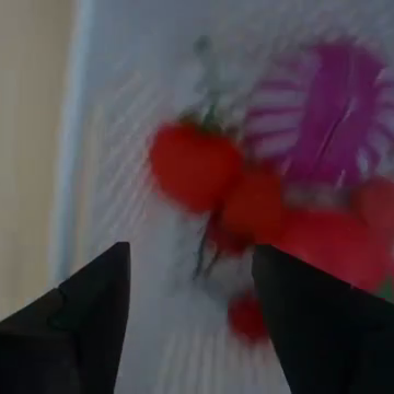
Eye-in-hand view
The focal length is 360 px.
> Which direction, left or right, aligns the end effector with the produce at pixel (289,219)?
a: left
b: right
b: right
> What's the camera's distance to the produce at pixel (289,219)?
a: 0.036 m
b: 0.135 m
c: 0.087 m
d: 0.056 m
b: 0.135 m
